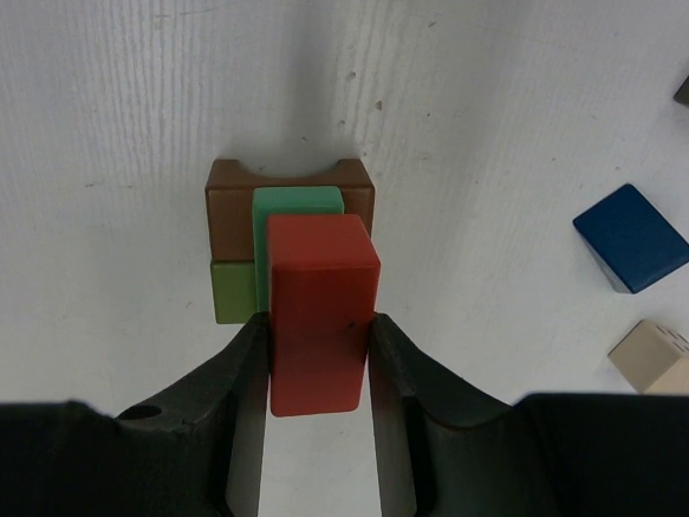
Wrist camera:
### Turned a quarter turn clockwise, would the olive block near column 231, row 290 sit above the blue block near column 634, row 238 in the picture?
yes

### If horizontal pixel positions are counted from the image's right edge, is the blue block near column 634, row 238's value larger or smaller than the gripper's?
smaller

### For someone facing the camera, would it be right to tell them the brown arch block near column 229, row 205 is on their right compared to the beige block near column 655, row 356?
yes

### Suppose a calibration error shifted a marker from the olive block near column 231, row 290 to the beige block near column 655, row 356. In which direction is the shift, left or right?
right

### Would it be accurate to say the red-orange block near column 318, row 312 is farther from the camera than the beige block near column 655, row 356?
no

